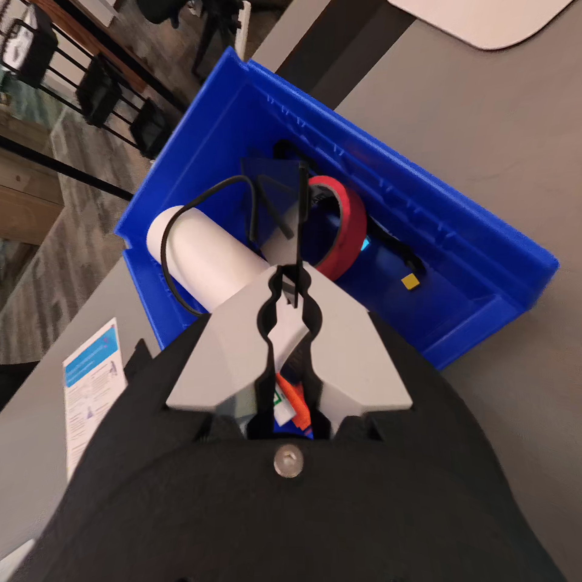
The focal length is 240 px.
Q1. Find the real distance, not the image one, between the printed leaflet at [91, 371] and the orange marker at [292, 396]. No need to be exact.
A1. It's about 48 centimetres.

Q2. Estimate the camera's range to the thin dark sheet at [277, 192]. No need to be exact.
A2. That's 15 centimetres.

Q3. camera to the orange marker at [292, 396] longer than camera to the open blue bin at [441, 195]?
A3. Yes.

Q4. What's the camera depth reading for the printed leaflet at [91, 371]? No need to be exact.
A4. It's 48 centimetres away.

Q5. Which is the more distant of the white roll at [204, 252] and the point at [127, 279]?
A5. It's the point at [127, 279].

